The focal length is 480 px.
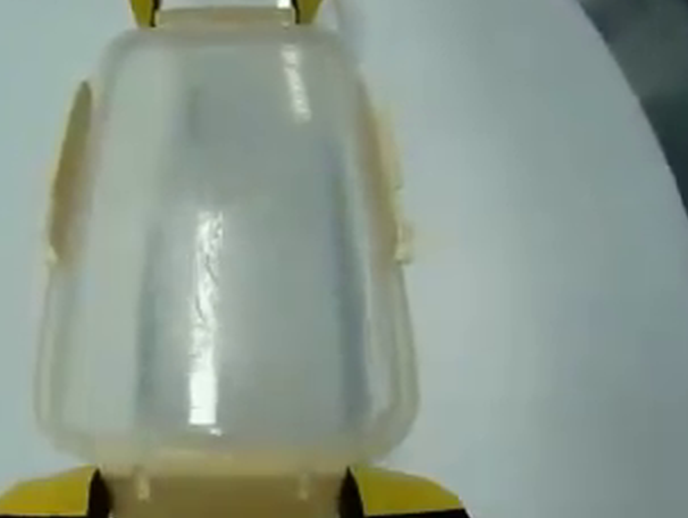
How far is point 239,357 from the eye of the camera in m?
0.202

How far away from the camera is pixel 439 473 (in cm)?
22.2

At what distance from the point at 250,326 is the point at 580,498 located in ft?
0.670

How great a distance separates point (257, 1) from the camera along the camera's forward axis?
343 mm

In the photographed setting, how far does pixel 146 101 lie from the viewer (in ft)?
0.679

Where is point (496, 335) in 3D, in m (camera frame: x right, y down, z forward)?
(0.084, 0.040, 0.251)

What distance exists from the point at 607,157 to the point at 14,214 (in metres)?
0.409

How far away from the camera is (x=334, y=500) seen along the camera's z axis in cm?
10.8

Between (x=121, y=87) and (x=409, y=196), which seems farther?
(x=409, y=196)

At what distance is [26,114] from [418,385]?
0.324 meters

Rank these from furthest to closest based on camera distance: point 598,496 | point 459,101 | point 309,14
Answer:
point 459,101
point 598,496
point 309,14

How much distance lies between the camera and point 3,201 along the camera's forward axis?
0.259m

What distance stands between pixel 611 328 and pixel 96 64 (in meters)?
0.400

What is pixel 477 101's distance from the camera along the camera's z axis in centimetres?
31.3

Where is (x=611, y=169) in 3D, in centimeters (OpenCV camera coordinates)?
(19.6, -5.9, 30.2)

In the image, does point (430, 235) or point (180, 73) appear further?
point (430, 235)

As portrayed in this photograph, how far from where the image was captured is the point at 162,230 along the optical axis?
0.213 meters

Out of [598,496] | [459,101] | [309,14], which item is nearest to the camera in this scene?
[309,14]

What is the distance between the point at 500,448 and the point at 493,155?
0.570 feet

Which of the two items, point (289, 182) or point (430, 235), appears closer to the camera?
point (289, 182)

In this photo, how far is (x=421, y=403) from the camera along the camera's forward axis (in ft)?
0.767

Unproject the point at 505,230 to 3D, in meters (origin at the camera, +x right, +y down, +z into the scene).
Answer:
(0.097, -0.016, 0.275)

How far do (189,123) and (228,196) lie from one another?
0.041 m
